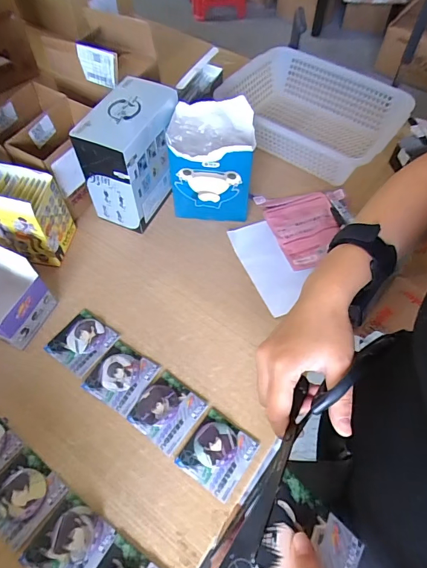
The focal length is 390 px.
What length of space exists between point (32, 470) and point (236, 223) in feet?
1.66

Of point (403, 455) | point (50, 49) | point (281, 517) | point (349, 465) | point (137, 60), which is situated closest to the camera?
point (281, 517)

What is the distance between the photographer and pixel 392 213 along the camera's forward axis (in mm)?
356

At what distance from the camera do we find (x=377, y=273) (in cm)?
35.3

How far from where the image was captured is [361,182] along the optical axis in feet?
2.77

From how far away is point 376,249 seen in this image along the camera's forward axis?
0.34 m

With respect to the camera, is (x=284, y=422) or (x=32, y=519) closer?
(x=284, y=422)

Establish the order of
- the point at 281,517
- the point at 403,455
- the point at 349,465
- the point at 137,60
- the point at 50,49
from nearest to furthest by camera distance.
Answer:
the point at 281,517, the point at 403,455, the point at 349,465, the point at 50,49, the point at 137,60

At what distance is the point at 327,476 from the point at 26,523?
383mm

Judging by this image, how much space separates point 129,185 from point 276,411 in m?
0.45

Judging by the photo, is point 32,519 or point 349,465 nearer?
point 349,465

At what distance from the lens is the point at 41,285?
59.8cm

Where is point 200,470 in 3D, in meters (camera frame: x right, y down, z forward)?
(-0.017, 0.242, 0.525)

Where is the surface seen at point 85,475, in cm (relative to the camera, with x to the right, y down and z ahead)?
(-16.8, 25.0, 52.9)

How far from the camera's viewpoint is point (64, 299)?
663 millimetres

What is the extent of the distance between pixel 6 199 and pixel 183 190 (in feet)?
0.90

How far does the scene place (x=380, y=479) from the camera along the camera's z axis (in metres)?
0.30

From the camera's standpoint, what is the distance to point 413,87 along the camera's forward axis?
210.5cm

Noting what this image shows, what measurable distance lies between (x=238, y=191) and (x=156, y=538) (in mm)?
513

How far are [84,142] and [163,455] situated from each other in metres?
0.46

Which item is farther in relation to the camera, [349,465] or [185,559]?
[185,559]

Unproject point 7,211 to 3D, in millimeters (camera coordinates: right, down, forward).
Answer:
(-304, -108, 579)

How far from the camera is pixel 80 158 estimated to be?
627 millimetres
